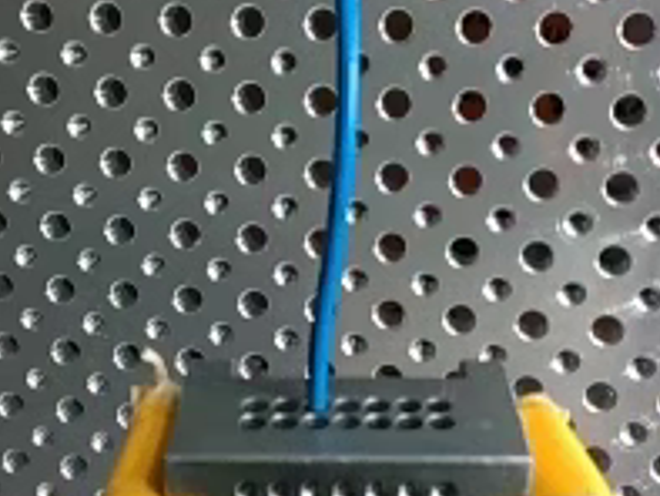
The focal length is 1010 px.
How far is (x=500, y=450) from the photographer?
119mm

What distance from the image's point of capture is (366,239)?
28.2 centimetres

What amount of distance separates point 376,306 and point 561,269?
52 millimetres

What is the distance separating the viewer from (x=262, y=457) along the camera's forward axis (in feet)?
0.386

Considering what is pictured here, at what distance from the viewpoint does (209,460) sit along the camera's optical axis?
11.8 centimetres

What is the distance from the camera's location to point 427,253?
0.280 m

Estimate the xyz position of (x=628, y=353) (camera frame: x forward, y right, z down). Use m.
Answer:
(0.277, 0.082, 0.029)

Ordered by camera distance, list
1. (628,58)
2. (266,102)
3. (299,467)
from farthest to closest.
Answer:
(266,102) > (628,58) > (299,467)

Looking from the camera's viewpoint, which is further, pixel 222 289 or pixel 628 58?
pixel 222 289

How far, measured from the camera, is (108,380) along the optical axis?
310 millimetres

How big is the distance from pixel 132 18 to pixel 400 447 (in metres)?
0.190

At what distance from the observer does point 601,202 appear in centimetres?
26.7

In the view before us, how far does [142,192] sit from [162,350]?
4.9 cm

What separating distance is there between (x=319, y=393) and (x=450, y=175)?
0.509ft

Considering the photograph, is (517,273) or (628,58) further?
(517,273)

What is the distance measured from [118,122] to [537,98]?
11.6cm

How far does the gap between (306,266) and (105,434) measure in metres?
0.089

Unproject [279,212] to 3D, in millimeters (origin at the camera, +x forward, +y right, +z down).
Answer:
(286, -14, -10)

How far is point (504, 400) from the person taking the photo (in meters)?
0.128

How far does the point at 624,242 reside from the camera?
0.269m

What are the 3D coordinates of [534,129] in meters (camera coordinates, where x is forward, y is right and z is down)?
(0.265, 0.054, -0.031)

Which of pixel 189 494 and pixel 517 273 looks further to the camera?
pixel 517 273

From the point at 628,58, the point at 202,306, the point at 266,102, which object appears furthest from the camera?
the point at 202,306
